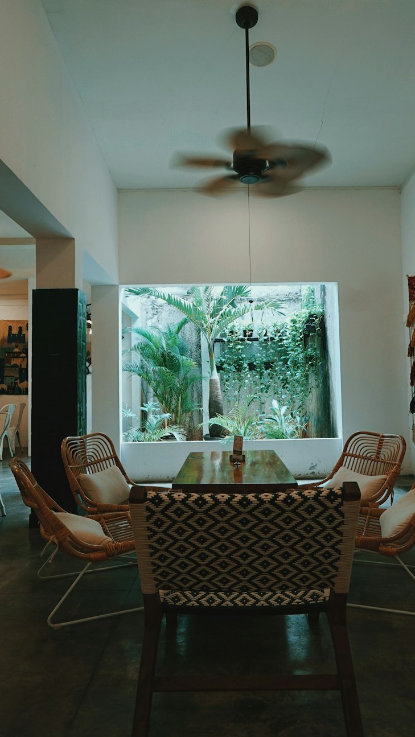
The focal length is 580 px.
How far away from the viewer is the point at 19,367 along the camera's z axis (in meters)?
10.7

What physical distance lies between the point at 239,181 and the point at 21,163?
1398 millimetres

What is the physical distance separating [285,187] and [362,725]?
9.96 ft

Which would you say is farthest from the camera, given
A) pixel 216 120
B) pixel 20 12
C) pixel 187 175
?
pixel 187 175

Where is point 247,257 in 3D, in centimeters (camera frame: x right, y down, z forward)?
(50, -138, 713)

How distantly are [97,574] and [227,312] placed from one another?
462 centimetres

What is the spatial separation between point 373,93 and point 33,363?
383cm

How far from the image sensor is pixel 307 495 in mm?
1927

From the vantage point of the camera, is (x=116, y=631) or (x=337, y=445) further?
(x=337, y=445)

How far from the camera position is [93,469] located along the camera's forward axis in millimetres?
4326

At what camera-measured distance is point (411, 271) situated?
678 cm

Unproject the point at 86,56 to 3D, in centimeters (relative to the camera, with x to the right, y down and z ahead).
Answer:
(-96, -248, 453)

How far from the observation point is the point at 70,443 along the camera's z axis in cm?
415

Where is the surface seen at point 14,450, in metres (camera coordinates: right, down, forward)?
(-3.28, 1.38, 10.14)

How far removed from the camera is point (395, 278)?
282 inches

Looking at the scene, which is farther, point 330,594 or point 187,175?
point 187,175

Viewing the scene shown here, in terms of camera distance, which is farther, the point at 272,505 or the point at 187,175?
the point at 187,175

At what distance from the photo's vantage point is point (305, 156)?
11.3 ft

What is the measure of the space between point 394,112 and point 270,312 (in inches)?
125

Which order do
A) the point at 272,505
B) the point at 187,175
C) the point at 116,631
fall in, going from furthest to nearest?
the point at 187,175, the point at 116,631, the point at 272,505

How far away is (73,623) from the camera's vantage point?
3045 mm

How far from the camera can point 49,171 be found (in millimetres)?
4287

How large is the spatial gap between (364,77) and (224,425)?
4465 mm
